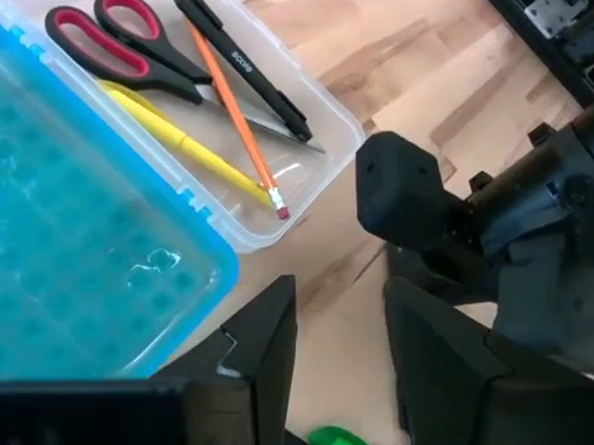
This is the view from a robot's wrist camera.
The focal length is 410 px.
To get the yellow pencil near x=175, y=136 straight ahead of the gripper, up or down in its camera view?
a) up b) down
a
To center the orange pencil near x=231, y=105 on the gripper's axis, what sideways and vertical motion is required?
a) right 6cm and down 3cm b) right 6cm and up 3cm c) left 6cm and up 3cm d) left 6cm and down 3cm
c
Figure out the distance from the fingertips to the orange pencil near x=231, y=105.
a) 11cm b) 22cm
b
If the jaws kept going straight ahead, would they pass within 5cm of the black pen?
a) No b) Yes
a
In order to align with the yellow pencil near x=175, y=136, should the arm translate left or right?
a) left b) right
a
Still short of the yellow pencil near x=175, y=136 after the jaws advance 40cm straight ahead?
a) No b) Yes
a
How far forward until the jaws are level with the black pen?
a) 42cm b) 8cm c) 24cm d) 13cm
c
